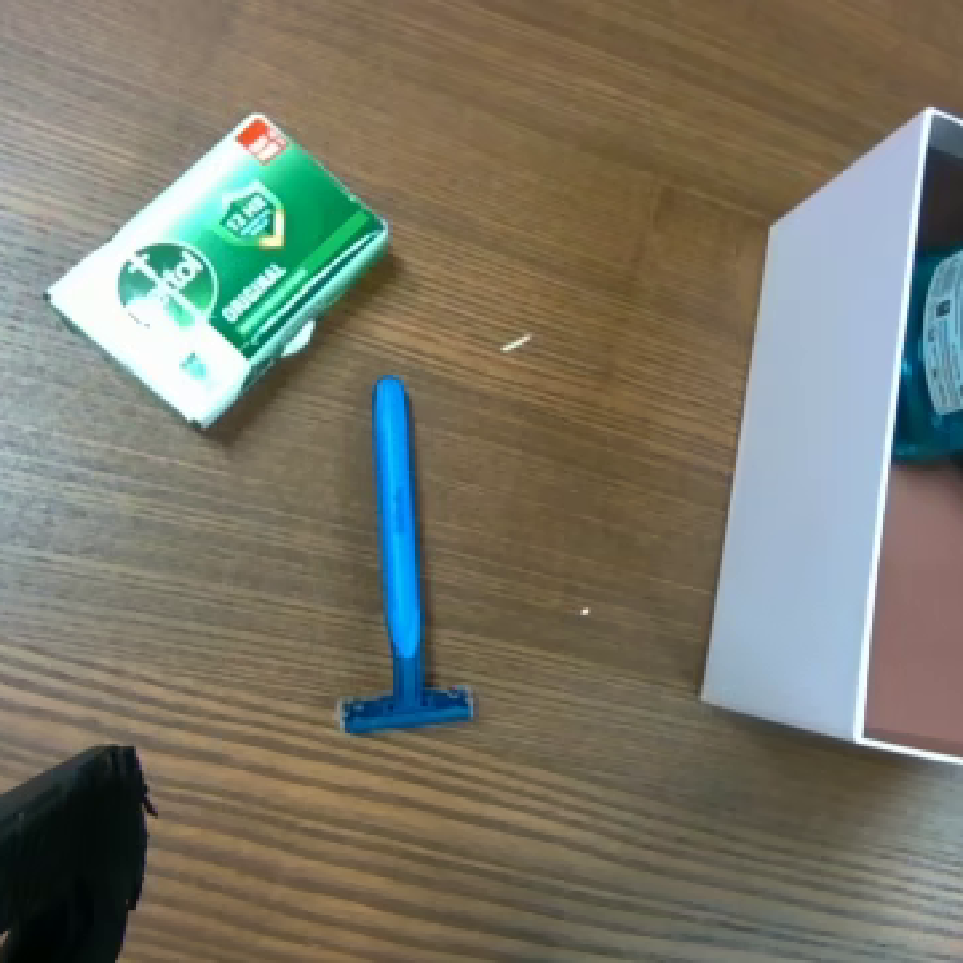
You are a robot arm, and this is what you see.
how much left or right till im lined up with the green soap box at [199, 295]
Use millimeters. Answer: 107 mm to the left
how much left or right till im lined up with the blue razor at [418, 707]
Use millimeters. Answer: 46 mm to the left
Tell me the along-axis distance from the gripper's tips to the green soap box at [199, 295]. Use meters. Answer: 0.182 m
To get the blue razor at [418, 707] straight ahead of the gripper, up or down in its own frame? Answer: down
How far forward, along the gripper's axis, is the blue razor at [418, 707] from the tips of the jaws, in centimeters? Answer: 14.6 cm
